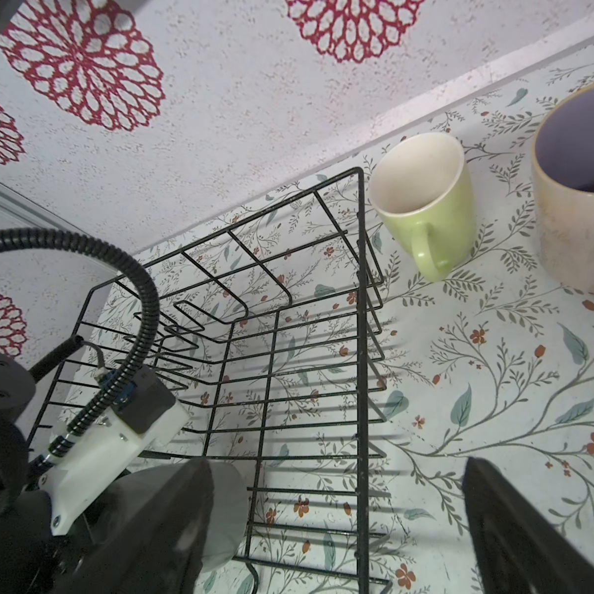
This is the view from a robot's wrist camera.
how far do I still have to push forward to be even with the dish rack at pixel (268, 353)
~27.3 centimetres
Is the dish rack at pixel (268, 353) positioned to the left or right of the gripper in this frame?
Left
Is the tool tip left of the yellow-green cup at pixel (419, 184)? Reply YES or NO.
YES
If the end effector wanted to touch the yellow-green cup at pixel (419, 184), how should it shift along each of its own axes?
Right 7.5 centimetres, up 3.1 centimetres, forward 26.5 centimetres
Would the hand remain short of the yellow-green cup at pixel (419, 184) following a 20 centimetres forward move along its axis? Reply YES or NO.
YES
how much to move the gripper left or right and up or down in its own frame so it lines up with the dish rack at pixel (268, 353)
Left 9.0 centimetres, down 16.0 centimetres
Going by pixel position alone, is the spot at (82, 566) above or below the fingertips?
Below
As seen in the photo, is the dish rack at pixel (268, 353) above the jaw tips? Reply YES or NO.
YES
